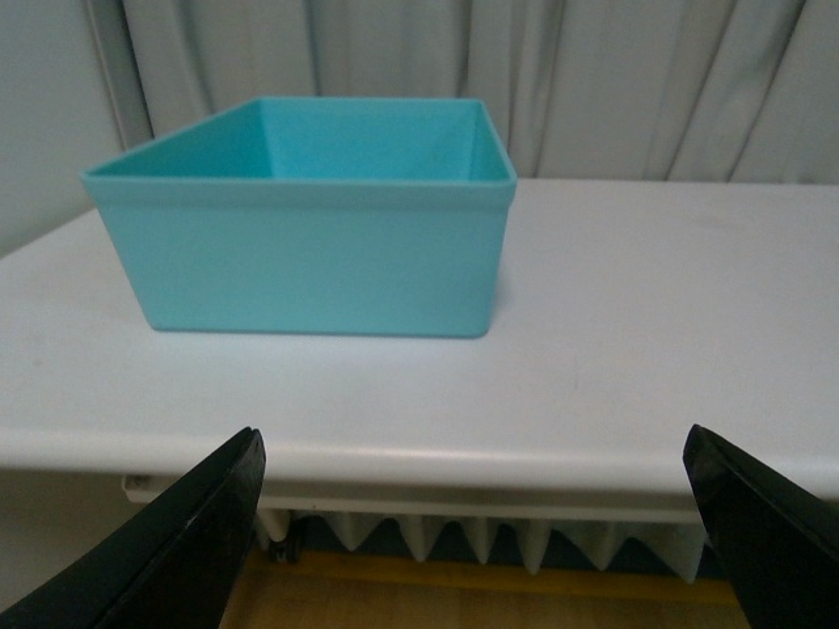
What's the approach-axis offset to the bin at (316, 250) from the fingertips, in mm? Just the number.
224

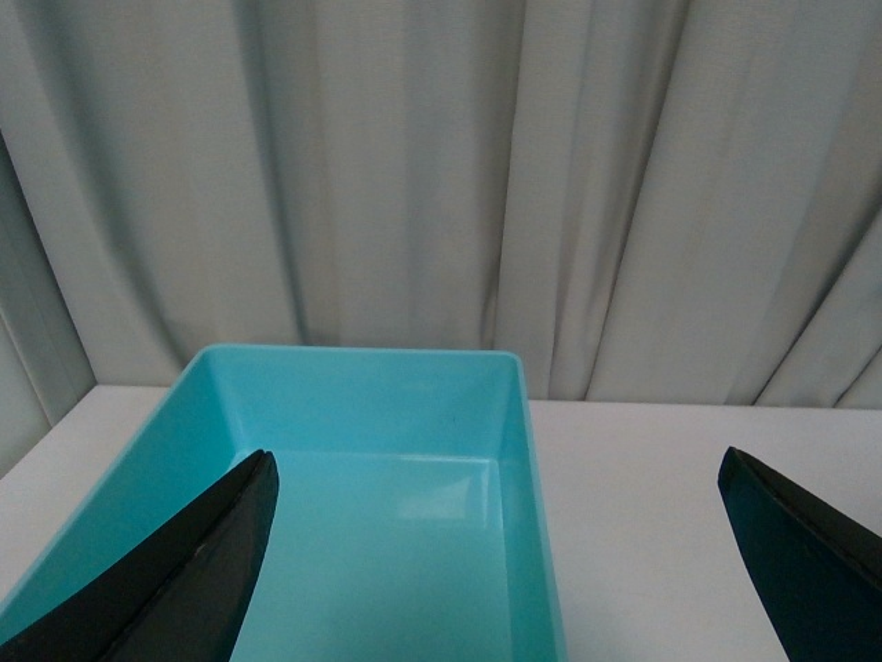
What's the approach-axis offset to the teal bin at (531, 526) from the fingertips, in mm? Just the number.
122

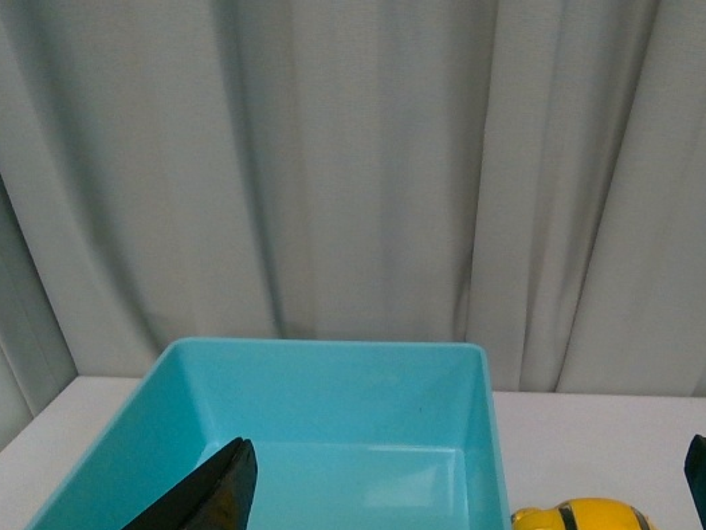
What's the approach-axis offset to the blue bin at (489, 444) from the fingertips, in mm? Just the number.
168

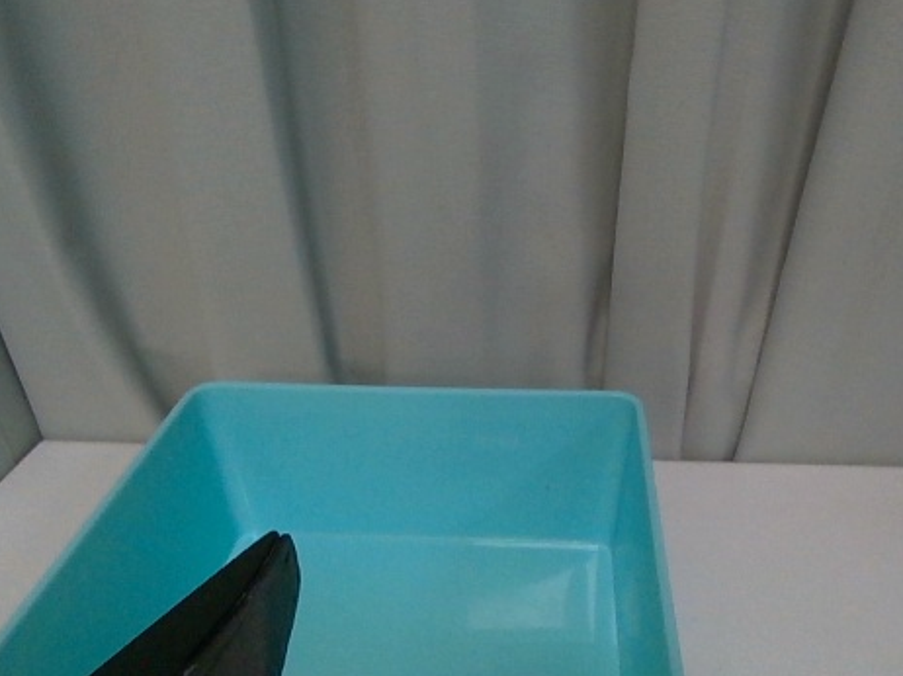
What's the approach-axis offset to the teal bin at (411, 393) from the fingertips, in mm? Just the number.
271

